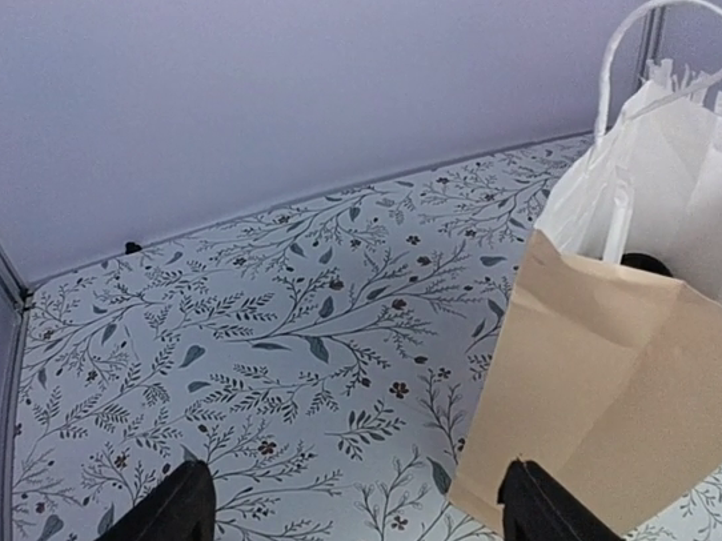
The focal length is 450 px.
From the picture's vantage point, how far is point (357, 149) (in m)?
0.638

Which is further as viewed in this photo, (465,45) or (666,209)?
(465,45)

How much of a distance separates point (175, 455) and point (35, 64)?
44.6 centimetres

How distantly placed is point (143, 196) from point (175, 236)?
0.077 meters

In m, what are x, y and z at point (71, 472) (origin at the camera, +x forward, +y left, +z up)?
(0.334, 0.267, -0.189)

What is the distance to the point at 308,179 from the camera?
638mm

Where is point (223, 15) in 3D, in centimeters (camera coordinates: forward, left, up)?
(44.8, 15.8, 29.2)

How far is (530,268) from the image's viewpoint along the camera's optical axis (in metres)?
0.147

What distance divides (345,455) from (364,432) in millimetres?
26

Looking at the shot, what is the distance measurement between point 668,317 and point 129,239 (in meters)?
0.625

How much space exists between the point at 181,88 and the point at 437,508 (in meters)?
0.514

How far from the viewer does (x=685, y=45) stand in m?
0.649

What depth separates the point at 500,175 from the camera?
657 mm

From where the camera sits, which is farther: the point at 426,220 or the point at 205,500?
the point at 426,220

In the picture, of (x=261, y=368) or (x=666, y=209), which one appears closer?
(x=666, y=209)

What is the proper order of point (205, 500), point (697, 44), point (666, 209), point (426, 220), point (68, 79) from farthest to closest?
point (697, 44) → point (426, 220) → point (68, 79) → point (666, 209) → point (205, 500)

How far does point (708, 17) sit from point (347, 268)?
0.801m

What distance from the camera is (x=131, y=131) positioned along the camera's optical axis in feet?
1.604

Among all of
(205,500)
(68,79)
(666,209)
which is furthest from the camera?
(68,79)

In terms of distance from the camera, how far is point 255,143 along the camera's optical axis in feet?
1.869

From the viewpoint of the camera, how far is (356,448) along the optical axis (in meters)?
0.360

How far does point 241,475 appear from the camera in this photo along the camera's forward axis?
34.3 centimetres

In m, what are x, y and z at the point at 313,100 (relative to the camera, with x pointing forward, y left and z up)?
(0.564, 0.062, 0.222)
